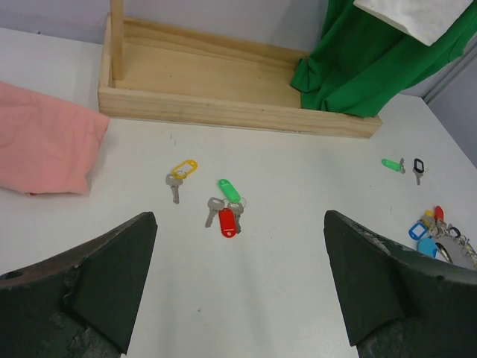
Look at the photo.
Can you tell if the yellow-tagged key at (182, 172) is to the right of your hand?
no
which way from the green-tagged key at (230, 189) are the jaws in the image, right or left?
right
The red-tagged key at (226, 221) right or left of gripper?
left
